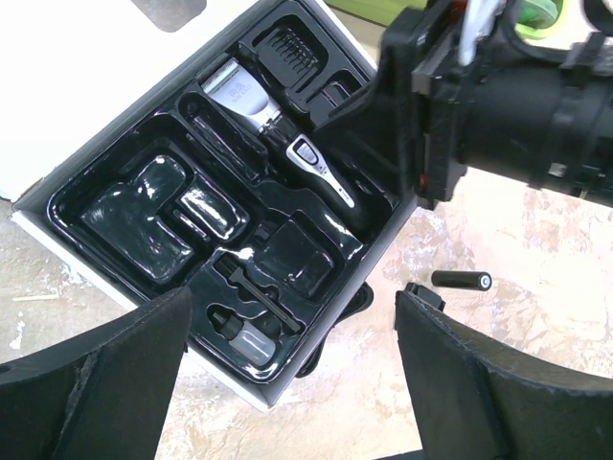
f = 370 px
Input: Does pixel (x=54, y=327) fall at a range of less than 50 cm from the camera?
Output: yep
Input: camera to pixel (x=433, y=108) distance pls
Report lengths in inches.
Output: approx. 6.0 in
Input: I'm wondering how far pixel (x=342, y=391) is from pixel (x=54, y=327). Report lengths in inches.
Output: approx. 9.7 in
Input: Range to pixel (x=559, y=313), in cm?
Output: approx. 48.6 cm
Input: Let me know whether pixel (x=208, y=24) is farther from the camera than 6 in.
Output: yep
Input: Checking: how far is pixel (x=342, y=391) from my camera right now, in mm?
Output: approx. 355 mm
